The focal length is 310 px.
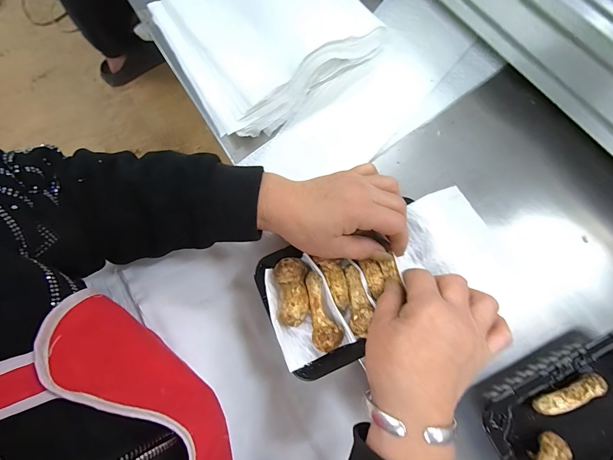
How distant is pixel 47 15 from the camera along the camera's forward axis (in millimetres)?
1097

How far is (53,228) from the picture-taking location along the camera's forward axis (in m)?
0.24

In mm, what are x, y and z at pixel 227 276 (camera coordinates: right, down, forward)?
(-93, 55, 365)

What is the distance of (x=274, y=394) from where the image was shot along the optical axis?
1.136 feet

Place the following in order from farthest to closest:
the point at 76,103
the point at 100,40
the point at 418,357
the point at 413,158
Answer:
1. the point at 76,103
2. the point at 100,40
3. the point at 413,158
4. the point at 418,357

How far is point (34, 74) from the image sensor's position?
1.19 m

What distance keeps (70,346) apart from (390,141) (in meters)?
0.37

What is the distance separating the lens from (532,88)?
421 mm

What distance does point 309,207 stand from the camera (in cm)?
27.1

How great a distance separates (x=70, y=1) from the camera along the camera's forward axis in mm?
849

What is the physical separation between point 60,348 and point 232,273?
0.20 m

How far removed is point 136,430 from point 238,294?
0.20 m

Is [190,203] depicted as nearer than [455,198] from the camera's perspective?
Yes

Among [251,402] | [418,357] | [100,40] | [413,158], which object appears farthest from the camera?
[100,40]

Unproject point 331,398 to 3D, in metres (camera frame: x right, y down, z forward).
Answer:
(0.029, 0.196, 0.358)

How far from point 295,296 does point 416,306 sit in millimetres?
114

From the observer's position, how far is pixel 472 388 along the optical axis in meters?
0.31

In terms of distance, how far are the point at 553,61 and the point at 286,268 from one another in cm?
62.2

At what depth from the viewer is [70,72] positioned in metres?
1.21

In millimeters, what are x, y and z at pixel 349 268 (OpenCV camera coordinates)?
(44, 39, 313)

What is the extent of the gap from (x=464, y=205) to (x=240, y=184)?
0.840 feet
